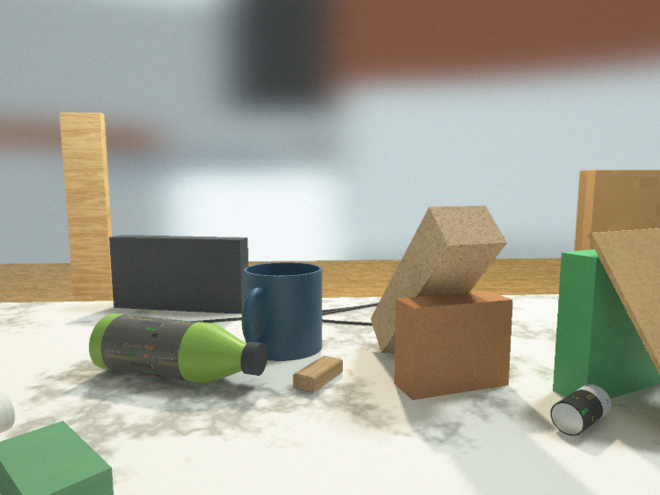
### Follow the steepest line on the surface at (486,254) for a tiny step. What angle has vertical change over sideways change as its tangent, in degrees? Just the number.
47

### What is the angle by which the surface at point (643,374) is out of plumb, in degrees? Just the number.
0

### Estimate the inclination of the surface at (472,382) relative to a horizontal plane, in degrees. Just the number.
90

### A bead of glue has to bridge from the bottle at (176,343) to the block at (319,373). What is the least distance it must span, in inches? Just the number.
1.1

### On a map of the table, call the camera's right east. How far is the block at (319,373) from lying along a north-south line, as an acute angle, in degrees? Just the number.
30

